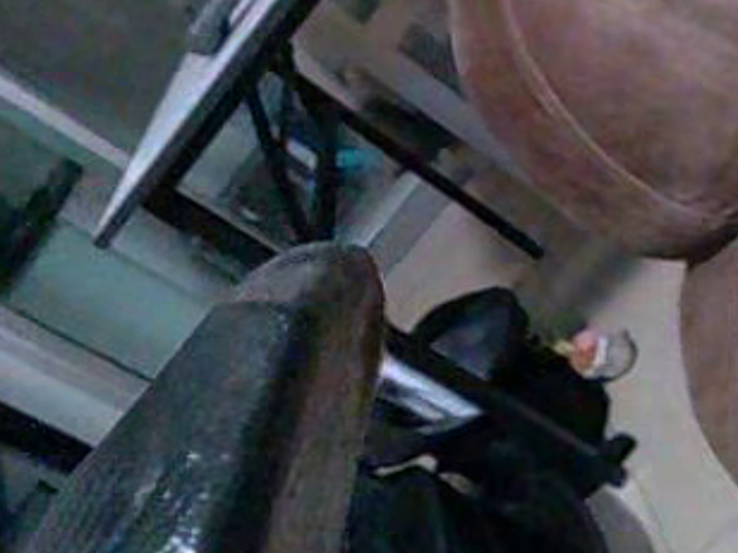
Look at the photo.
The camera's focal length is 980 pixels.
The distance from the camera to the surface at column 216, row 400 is seven centimetres.
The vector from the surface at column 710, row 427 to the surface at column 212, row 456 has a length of sixty-one centimetres.
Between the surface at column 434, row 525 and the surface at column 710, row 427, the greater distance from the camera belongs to the surface at column 434, row 525.
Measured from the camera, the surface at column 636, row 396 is one hundred twenty-three centimetres away.
